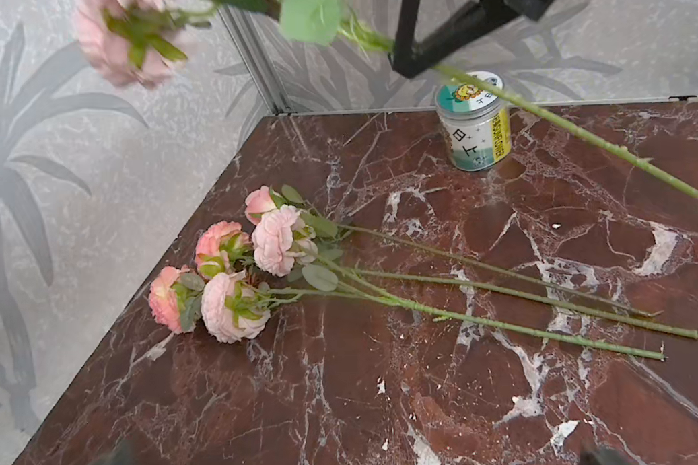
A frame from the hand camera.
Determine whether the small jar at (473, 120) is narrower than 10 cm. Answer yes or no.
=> yes
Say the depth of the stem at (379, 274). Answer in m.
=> about 0.511 m
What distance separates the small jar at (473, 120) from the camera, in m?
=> about 0.527 m
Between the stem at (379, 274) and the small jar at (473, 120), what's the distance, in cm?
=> about 20.0 cm
